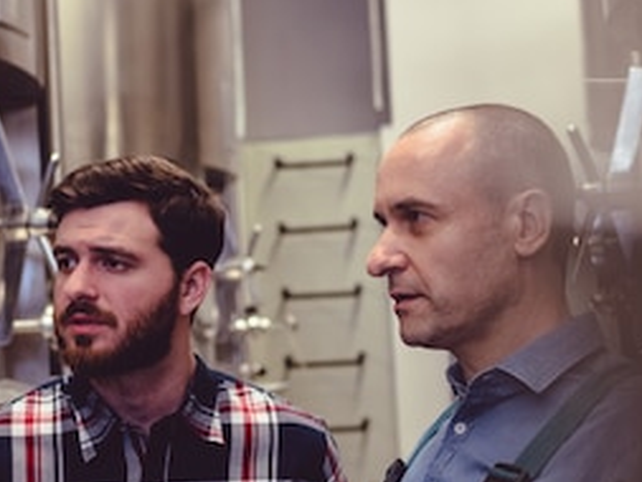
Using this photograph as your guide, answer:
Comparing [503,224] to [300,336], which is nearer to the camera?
[503,224]

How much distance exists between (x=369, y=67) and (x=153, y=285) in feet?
11.6

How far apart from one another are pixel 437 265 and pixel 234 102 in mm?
2763

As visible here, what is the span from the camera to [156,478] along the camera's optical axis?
1.45 meters

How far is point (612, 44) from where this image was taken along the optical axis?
4.15 ft

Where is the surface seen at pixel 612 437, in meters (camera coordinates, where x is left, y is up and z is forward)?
(-0.24, -0.16, 1.01)

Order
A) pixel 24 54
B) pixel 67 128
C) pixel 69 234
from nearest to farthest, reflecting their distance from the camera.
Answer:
1. pixel 69 234
2. pixel 24 54
3. pixel 67 128

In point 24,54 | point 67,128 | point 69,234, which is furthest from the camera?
point 67,128

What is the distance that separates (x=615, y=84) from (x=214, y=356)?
285cm

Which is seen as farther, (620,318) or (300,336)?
(300,336)

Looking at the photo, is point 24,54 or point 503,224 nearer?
point 503,224

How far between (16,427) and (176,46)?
2.06 metres

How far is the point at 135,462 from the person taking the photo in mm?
1450

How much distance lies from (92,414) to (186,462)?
0.12 m

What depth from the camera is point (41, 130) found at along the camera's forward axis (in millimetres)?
2548

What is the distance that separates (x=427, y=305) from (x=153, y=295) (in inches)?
19.3

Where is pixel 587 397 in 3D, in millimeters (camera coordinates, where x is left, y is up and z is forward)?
(-223, -131, 1041)

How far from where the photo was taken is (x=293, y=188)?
15.2ft

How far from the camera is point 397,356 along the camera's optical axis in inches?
149

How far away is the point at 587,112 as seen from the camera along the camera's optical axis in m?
1.36

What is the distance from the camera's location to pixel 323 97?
16.2ft

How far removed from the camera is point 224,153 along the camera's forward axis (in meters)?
3.66

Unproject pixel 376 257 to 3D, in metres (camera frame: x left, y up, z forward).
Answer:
(-0.05, -0.02, 1.19)
